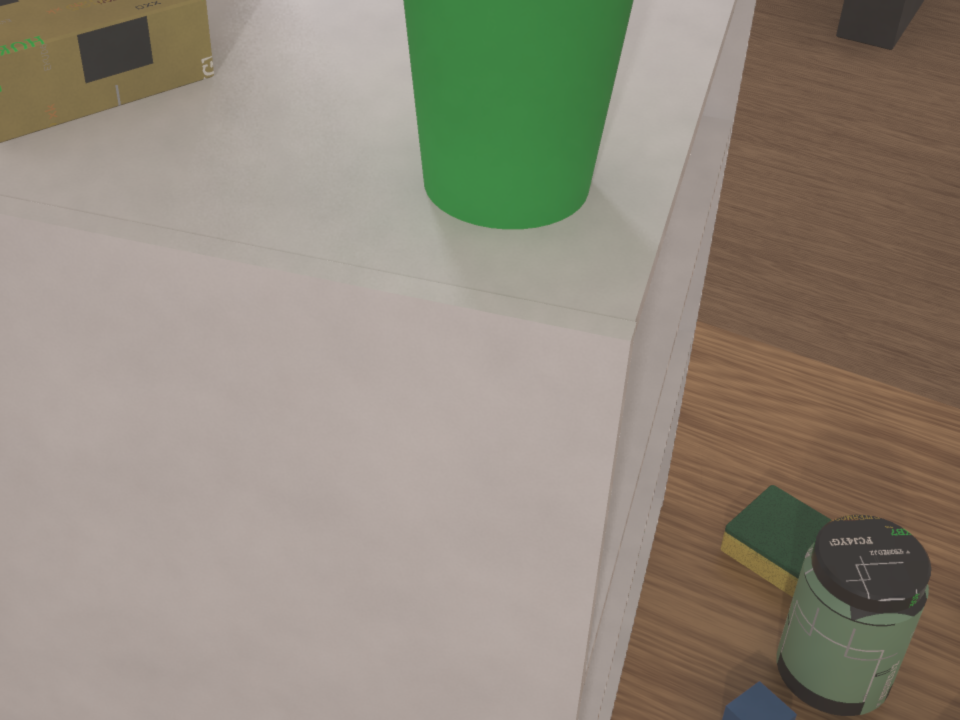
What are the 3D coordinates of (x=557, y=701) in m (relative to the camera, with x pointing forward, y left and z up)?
(0.431, -0.026, -0.116)

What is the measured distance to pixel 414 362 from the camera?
1.159ft

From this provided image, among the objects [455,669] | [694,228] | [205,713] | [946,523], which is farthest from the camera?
[946,523]

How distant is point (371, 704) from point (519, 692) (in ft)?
0.202

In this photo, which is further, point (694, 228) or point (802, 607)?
point (802, 607)

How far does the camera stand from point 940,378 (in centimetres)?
220.6

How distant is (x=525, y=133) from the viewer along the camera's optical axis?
0.342 m

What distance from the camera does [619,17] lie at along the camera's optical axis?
0.333 metres

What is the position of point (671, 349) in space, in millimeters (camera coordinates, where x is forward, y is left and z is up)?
(582, -88, 5)

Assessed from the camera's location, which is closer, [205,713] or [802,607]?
[205,713]

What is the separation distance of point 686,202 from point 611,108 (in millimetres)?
264

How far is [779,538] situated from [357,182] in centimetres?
60.6

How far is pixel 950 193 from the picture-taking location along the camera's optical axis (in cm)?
267.9

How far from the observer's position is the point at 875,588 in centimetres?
75.2

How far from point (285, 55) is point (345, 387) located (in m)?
0.142

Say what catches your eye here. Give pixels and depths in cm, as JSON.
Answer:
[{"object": "jar", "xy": [853, 614], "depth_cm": 75.9}]

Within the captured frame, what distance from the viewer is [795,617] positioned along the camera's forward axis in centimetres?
80.4

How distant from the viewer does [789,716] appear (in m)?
0.784
